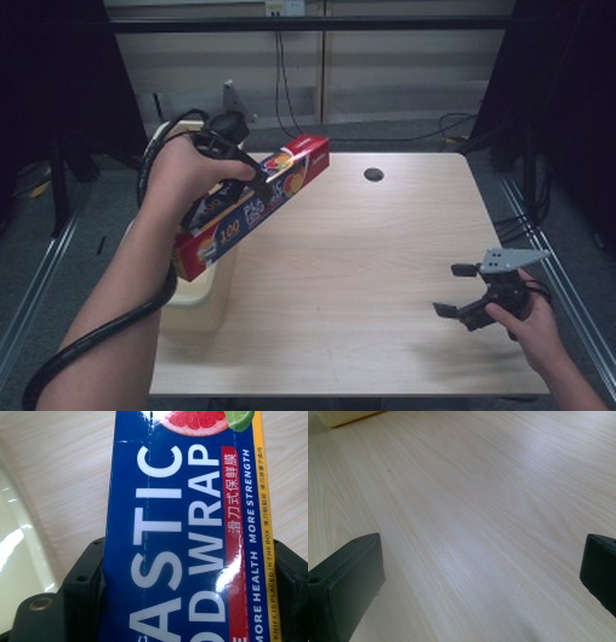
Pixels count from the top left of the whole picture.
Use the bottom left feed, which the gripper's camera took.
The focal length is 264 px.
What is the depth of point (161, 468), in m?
0.10
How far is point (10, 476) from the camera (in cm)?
29.3
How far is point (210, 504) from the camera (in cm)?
9.4
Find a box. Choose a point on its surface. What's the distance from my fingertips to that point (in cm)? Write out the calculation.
Where the fingertips would meet: at (180, 555), depth ≈ 11.4 cm
Box: at (186, 543), depth ≈ 9.1 cm
Forward = object depth - fingertip depth = 9.1 - 11.4 = -2.3 cm
Right of the fingertips ≈ 0.0 cm
Down from the fingertips ≈ -0.6 cm
Distance = sqrt(forward^2 + right^2 + down^2) = sqrt((-2.3)^2 + 0.0^2 + (-0.6)^2) = 2.4 cm
